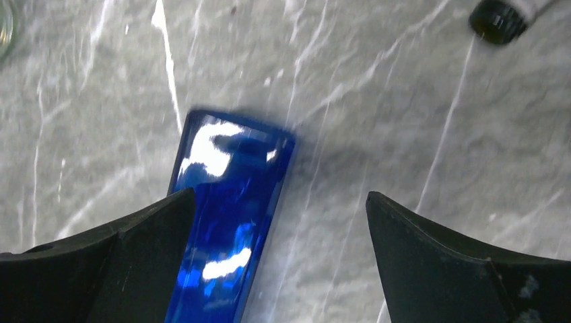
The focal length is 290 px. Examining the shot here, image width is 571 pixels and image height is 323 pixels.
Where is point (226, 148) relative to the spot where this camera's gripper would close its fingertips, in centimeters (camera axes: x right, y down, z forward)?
(-3.7, -2.7, 4.6)

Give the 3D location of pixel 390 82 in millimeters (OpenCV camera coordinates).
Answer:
(67, -52, 195)

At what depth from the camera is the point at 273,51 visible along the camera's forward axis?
7.93 inches

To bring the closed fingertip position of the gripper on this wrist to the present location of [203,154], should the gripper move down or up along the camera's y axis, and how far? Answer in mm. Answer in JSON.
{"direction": "up", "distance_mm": 23}

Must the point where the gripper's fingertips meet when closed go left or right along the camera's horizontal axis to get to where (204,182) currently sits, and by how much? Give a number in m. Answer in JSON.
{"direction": "left", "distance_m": 0.053}

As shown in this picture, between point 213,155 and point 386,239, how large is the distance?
12.5cm

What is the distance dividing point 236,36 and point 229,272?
0.543ft

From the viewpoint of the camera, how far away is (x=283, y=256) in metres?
0.217

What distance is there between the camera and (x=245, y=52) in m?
0.204

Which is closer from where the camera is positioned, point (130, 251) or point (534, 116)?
point (130, 251)

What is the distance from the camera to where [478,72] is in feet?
0.619

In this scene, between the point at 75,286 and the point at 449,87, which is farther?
the point at 449,87

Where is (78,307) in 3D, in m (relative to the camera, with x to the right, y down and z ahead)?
(-0.051, 0.035, 0.069)

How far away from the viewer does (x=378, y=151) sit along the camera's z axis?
0.201 metres

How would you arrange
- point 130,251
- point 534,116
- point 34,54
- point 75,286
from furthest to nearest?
point 34,54, point 534,116, point 130,251, point 75,286

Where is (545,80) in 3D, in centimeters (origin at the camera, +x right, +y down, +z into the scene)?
(16.3, -5.1, 18.5)

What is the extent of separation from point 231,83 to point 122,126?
3.57 inches

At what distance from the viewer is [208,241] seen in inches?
7.88

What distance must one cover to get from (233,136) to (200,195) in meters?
0.046

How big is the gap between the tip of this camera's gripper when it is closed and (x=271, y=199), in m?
0.056

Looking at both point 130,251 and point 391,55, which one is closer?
point 130,251

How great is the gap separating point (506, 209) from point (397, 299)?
0.141 metres

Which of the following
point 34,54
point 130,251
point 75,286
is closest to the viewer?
point 75,286

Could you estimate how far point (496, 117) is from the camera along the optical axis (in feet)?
0.625

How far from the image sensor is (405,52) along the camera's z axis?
192 mm

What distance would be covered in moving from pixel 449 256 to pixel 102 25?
0.847ft

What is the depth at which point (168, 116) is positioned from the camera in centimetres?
21.4
